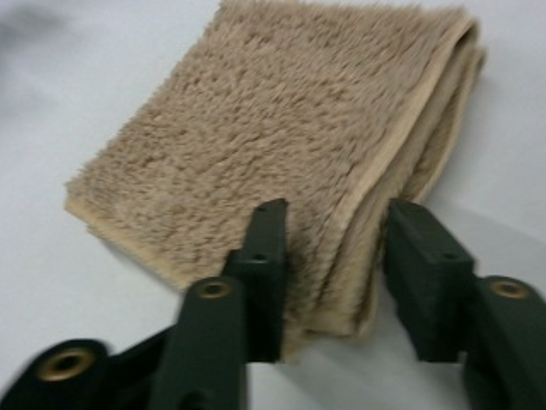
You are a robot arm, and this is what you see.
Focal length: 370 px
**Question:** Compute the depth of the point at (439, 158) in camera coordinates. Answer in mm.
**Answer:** The depth of the point at (439, 158) is 121 millimetres.

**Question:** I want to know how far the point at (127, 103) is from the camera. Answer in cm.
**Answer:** The point at (127, 103) lies at roughly 21.0 centimetres from the camera.

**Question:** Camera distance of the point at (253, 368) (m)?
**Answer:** From the lens, the point at (253, 368) is about 0.118 metres away.

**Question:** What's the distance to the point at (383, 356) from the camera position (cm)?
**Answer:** Seen from the camera, the point at (383, 356) lies at a depth of 10.5 centimetres.

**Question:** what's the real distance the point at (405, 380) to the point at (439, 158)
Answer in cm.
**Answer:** The distance separating the point at (405, 380) and the point at (439, 158) is roughly 7.1 centimetres.

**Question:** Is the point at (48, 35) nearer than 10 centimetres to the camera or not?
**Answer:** No.

